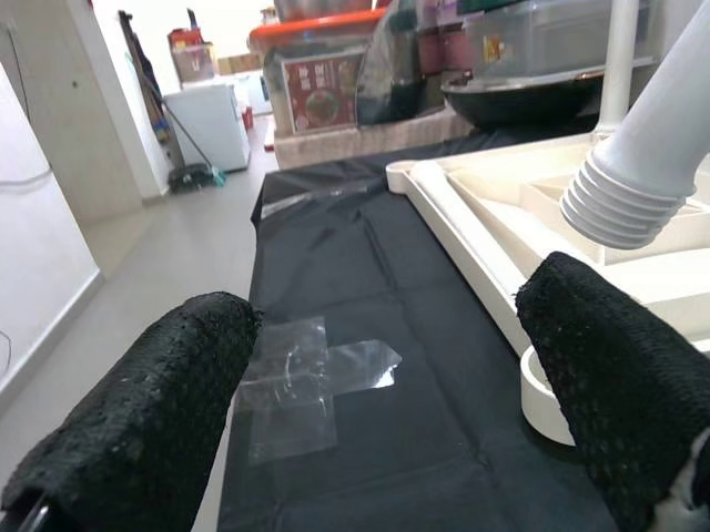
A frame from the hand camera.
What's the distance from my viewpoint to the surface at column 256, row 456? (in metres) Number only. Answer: 0.283
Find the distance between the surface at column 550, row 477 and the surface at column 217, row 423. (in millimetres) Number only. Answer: 224
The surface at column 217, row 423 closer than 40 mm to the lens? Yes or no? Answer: no
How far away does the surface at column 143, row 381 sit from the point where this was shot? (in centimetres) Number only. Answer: 6.5
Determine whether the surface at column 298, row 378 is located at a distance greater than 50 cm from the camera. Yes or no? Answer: no
